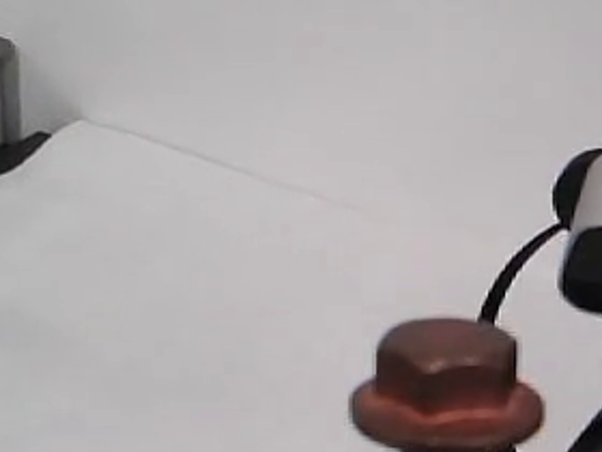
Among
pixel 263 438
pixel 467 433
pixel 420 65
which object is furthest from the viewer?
pixel 420 65

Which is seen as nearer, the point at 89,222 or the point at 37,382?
the point at 37,382

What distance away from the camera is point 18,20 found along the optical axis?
0.80 metres

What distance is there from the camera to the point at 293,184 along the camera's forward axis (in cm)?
76.8

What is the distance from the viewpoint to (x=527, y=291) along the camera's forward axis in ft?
2.32

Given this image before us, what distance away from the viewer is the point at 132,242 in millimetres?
703

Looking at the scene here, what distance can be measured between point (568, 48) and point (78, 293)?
329mm

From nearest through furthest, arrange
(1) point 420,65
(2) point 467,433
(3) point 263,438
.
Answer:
(2) point 467,433, (3) point 263,438, (1) point 420,65

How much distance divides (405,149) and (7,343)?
0.918 ft

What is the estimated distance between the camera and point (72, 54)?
2.620ft

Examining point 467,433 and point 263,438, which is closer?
point 467,433

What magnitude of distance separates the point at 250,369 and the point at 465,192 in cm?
20.2

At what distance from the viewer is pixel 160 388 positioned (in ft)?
1.94

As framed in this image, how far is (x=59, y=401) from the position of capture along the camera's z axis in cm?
57.5

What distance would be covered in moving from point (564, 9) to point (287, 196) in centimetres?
24.1

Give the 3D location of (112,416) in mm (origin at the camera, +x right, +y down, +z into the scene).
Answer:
(-98, 100, 568)

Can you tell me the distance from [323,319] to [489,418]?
0.56 metres

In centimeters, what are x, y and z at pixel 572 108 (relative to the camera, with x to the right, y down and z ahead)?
(16.9, -7.4, 65.2)

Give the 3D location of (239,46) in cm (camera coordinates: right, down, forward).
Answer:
(-4.0, -12.0, 73.6)

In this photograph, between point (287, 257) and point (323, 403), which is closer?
point (323, 403)

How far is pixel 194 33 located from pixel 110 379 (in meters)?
0.27

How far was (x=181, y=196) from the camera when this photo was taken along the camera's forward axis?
2.464ft

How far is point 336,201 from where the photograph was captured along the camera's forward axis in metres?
0.76
